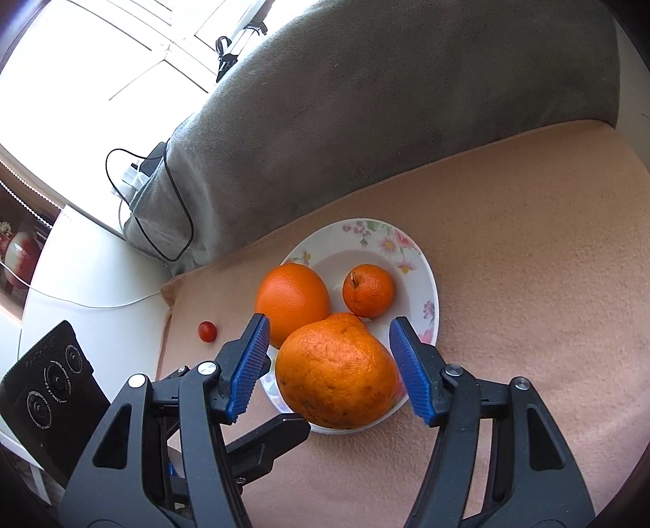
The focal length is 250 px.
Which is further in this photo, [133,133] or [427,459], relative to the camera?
[133,133]

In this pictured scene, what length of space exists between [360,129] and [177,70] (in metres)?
1.012

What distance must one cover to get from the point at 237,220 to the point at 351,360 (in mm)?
236

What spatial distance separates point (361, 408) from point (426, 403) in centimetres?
5.2

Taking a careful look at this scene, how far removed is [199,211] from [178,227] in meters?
0.067

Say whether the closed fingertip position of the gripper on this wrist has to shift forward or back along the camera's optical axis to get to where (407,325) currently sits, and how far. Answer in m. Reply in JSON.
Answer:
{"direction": "back", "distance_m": 0.025}

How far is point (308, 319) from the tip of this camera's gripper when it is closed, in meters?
0.061

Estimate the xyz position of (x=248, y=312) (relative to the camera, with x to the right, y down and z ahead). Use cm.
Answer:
(-10.5, 7.4, 31.5)

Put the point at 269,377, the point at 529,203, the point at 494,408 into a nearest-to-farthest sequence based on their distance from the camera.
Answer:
the point at 494,408
the point at 529,203
the point at 269,377

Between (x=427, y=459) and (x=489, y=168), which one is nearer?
(x=427, y=459)

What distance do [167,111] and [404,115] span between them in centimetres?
87.3

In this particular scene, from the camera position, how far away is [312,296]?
19.5 centimetres

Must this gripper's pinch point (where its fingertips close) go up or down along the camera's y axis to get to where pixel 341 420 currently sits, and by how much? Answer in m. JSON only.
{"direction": "down", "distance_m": 0.048}

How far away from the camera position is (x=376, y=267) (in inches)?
7.23

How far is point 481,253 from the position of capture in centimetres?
15.9

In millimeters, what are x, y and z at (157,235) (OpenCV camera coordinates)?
(-282, -34, 347)

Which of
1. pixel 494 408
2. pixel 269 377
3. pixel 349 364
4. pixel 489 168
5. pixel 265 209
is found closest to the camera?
pixel 494 408

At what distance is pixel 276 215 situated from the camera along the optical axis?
295mm

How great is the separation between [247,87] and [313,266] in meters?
0.174

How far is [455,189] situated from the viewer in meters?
0.189

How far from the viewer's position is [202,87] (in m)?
0.745

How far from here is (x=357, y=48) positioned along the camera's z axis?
125 mm

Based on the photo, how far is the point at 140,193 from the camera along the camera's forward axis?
287mm

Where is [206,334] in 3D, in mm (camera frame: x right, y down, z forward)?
(-182, 118, 335)

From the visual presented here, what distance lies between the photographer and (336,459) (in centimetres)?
15.1

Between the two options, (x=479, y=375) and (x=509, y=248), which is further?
(x=509, y=248)

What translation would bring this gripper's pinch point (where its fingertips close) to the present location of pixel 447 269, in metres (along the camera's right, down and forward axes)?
(0.089, -0.026, 0.044)
